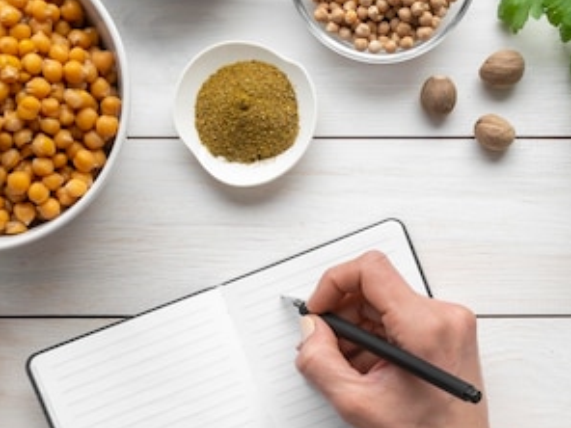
- Figure out the length of the black pen at (394, 353). [centimeters]
- 11.8cm.
- Is the width of the black pen at (394, 353) above 2cm?
- No.
- Quick one: depth of the black pen at (394, 353) (centimeters)?
- 69.9cm.
